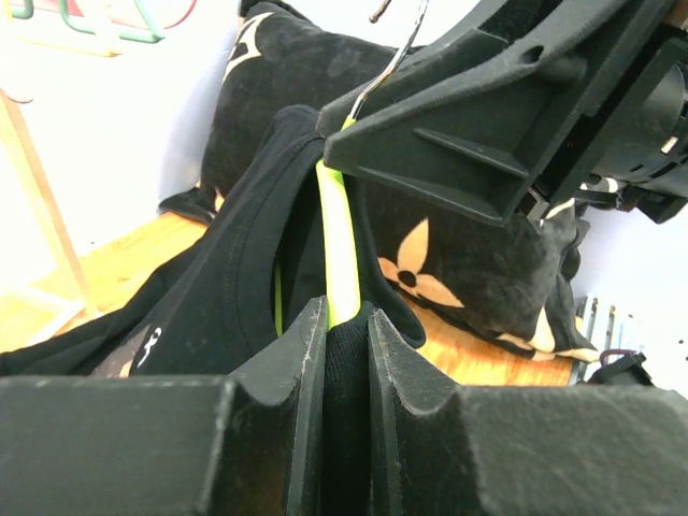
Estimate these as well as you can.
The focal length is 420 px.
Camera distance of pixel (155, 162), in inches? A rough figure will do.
29 inches
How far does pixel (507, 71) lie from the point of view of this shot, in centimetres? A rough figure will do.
14 centimetres
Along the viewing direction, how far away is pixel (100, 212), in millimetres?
676 millimetres
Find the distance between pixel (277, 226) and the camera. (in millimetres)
201 millimetres
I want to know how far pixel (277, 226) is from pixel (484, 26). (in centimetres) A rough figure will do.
12 centimetres
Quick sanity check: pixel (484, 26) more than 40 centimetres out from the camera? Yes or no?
no
